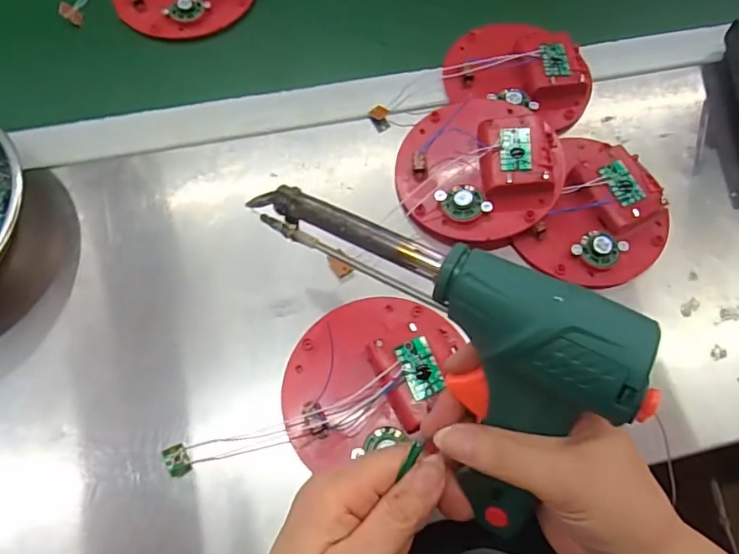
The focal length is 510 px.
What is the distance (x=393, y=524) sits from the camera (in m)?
0.217

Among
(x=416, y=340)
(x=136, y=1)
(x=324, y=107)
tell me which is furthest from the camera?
(x=136, y=1)

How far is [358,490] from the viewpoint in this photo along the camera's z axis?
225mm

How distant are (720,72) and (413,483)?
460 mm

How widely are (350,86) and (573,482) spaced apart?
34.6cm

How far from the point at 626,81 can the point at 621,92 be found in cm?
1.6

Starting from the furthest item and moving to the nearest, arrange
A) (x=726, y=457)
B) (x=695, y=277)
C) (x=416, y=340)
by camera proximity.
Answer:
(x=726, y=457)
(x=695, y=277)
(x=416, y=340)

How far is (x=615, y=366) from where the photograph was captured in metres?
0.177

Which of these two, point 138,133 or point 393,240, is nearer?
point 393,240

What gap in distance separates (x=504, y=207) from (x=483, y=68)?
0.142 m

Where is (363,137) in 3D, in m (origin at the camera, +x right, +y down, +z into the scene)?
(-0.004, -0.112, 0.415)

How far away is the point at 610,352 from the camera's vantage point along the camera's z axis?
0.583 ft

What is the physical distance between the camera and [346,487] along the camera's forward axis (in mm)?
224

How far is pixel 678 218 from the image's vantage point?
38.0 centimetres

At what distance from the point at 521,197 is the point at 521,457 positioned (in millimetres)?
199

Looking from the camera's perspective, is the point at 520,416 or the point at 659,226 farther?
the point at 659,226

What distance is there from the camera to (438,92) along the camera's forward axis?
1.400 ft

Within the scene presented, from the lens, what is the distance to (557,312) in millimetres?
186

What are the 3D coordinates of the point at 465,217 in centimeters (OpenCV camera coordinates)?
(6.9, -4.2, 35.9)

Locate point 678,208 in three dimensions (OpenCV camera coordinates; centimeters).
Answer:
(24.3, -5.4, 38.5)

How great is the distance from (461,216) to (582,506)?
0.688 ft

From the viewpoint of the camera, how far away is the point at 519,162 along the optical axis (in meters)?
0.356

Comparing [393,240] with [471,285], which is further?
[393,240]
